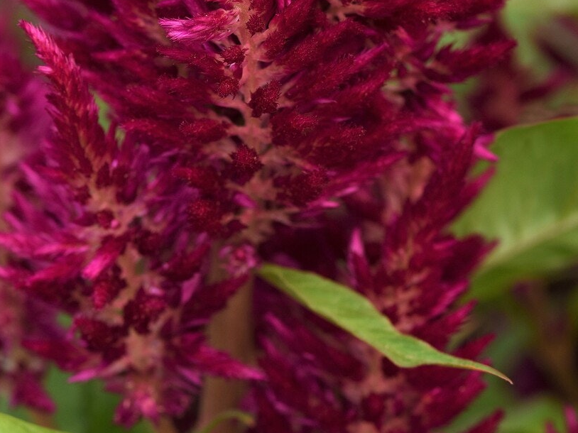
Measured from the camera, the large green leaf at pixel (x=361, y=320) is 335 millimeters away.
